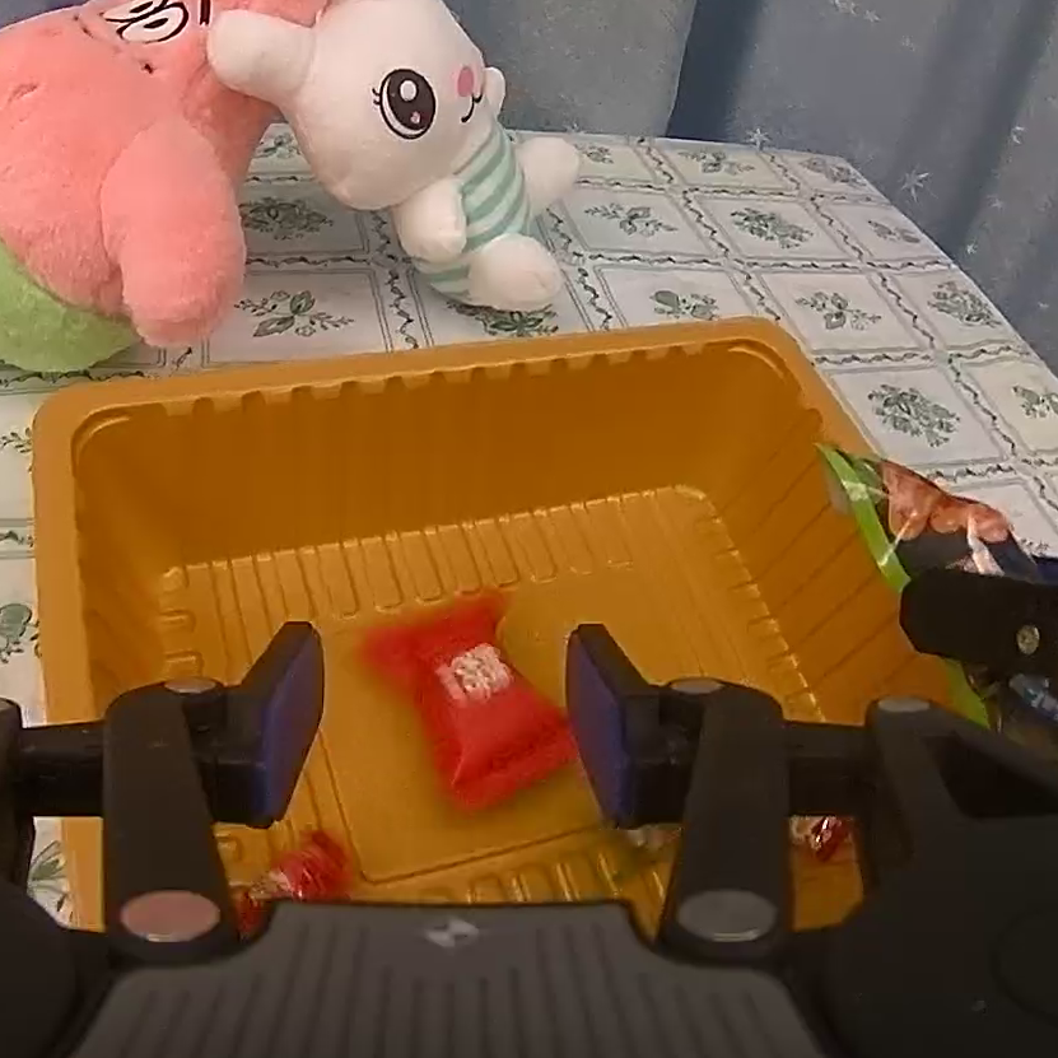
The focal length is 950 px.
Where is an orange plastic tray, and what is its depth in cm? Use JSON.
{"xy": [641, 484], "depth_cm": 37.0}
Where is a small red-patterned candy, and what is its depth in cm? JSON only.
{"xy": [316, 868], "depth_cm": 23.3}
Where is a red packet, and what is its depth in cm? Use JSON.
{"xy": [499, 736], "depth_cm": 26.5}
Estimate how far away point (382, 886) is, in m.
0.250
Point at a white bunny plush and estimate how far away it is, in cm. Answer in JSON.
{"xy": [394, 105], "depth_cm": 36.9}
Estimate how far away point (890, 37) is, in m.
0.642
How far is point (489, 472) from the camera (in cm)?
34.1
